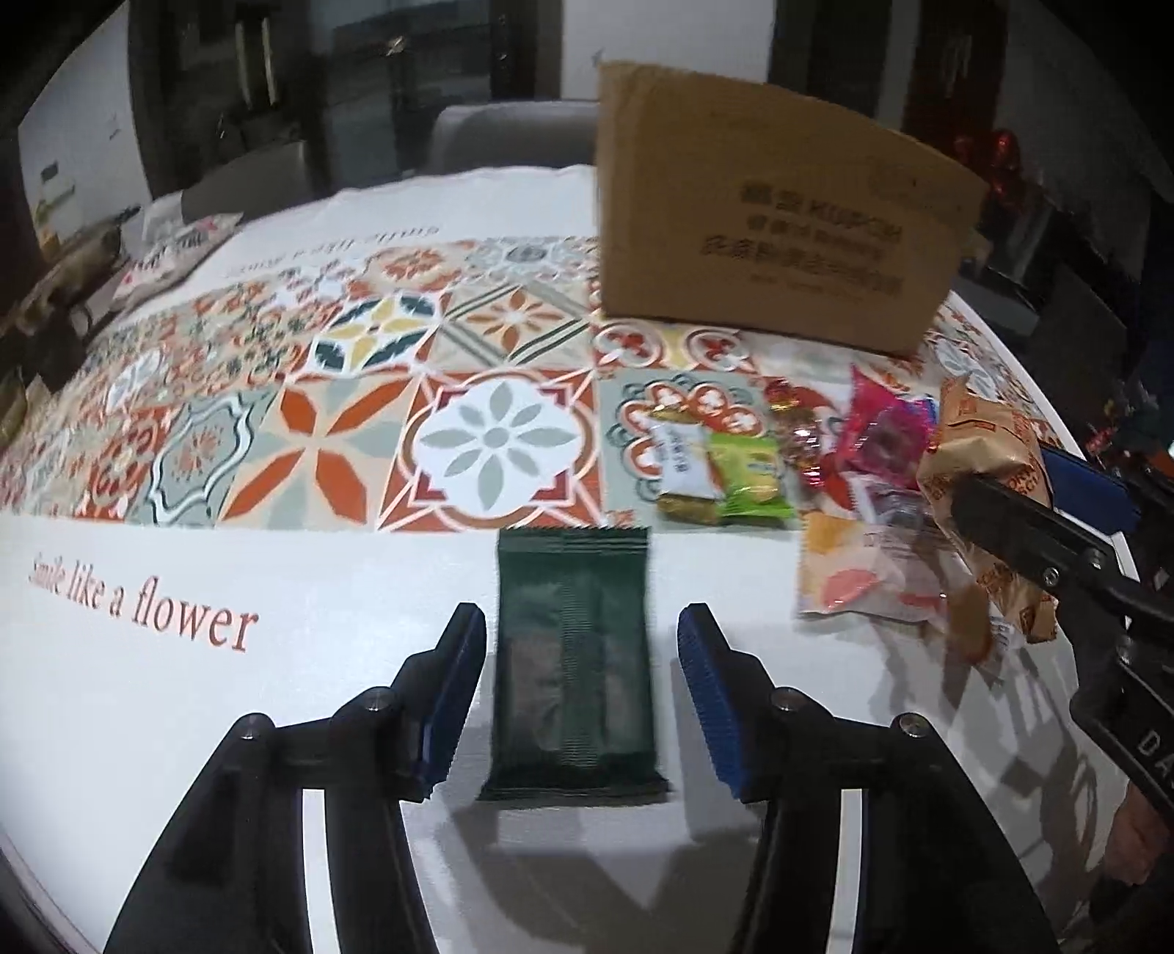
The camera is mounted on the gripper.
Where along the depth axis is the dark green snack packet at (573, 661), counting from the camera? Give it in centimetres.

12.5 cm

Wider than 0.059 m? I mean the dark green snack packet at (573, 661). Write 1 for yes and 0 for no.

0

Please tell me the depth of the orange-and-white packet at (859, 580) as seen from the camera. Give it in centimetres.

13.1 cm

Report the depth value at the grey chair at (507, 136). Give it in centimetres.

49.5 cm

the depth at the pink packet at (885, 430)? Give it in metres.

0.175 m

